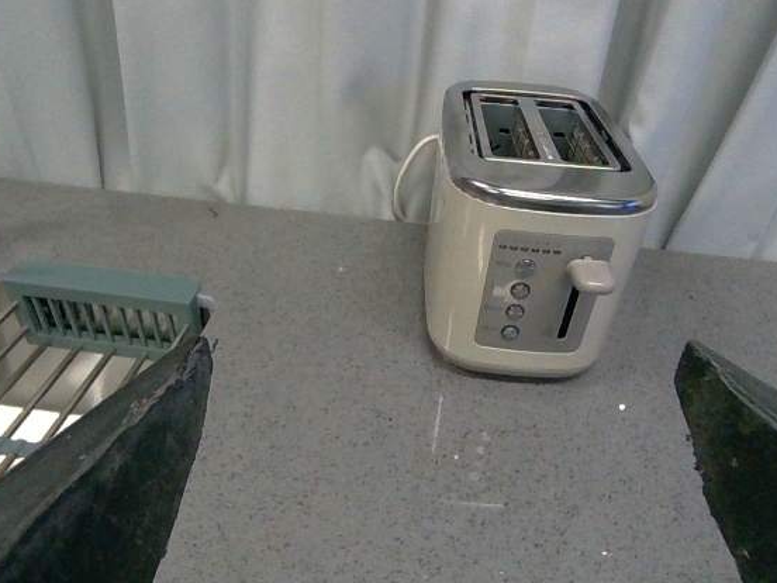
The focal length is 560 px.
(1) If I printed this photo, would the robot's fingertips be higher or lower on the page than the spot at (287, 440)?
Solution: Higher.
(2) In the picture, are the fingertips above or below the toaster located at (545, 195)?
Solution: Below.
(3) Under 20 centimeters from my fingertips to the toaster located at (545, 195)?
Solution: No.
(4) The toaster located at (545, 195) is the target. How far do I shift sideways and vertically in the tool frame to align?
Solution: 9.6 centimeters to the right, 8.6 centimeters down.
